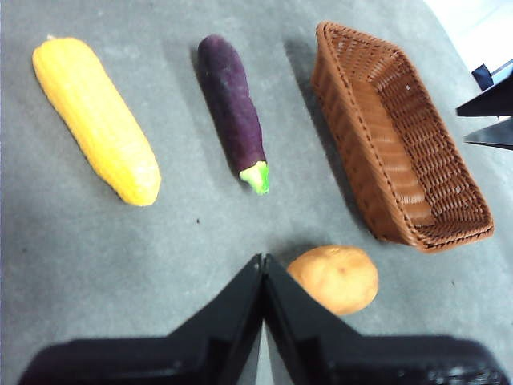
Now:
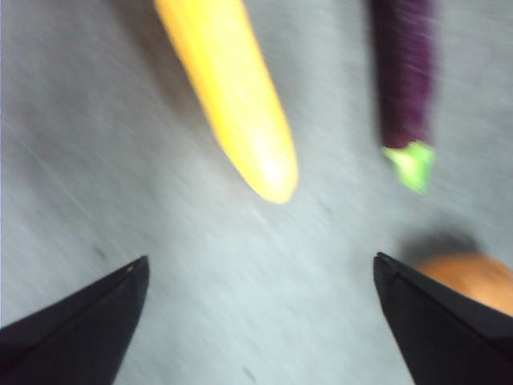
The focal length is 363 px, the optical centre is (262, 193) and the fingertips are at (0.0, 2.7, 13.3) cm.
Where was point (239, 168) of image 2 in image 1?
[110, 178]
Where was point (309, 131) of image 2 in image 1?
[176, 167]
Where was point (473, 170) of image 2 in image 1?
[308, 193]
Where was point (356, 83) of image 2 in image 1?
[206, 134]
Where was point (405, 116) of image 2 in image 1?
[245, 146]
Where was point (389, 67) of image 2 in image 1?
[225, 118]
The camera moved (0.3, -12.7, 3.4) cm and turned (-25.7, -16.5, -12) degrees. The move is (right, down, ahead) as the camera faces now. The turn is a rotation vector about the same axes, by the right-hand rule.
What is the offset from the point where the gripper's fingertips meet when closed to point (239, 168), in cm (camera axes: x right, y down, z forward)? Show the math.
Match in image 1: (110, 178)
Lens distortion: small
Without the rotation = (110, 178) rotated by (25.7, 16.5, 12) degrees = (235, -16)
Disparity in y = -16 - 168 = -184 px
Pixels from centre = -16 - 193 = -209 px
Depth = (focal length × move down - pixels from centre × move ahead) / disparity = (363 × (-12.7) - (-209) × 3.4) / (-184) = (-4610.1 - (-710.6)) / (-184) = -3899.5 / (-184) = 21.2 cm
Right of the camera = (x - centre x) × depth / focal length = (239 - 262) × 21.2 / 363 = -1.3 cm
Down from the camera = (y - centre y) × depth / focal length = (168 - 193) × 21.2 / 363 = -1.5 cm
Offset = (right, down, depth) - fingertips = (-1.3, -1.5, 21.2) - (0.0, 2.7, 13.3) = (-1.3, -4.2, 7.9) cm
Is that point where the fingertips would close? no
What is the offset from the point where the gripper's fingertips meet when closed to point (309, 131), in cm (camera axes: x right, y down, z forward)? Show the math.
Match in image 1: (176, 167)
Lens distortion: small
Without the rotation = (176, 167) rotated by (25.7, 16.5, 12) degrees = (305, -21)
Disparity in y = -21 - 131 = -152 px
Pixels from centre = -21 - 193 = -214 px
Depth = (focal length × move down - pixels from centre × move ahead) / disparity = (363 × (-12.7) - (-214) × 3.4) / (-152) = (-4610.1 - (-727.6)) / (-152) = -3882.5 / (-152) = 25.5 cm
Right of the camera = (x - centre x) × depth / focal length = (309 - 262) × 25.5 / 363 = 3.3 cm
Down from the camera = (y - centre y) × depth / focal length = (131 - 193) × 25.5 / 363 = -4.4 cm
Offset = (right, down, depth) - fingertips = (3.3, -4.4, 25.5) - (0.0, 2.7, 13.3) = (3.3, -7.1, 12.2) cm
Is that point where the fingertips would close? no
